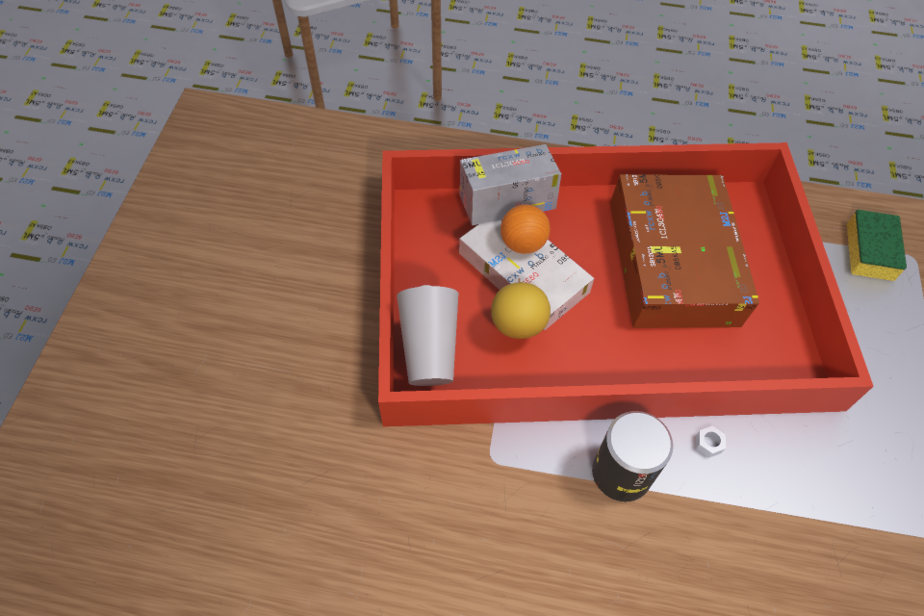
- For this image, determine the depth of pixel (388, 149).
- Roughly 1.217m from the viewpoint.
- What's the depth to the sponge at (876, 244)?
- Roughly 1.089m.
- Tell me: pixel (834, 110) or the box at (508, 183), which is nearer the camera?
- Looks like the box at (508, 183).
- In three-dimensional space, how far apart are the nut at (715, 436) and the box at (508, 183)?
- About 0.425m, straight-line.
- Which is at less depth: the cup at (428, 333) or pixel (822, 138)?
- The cup at (428, 333).
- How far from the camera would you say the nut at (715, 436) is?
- It's about 0.961m away.
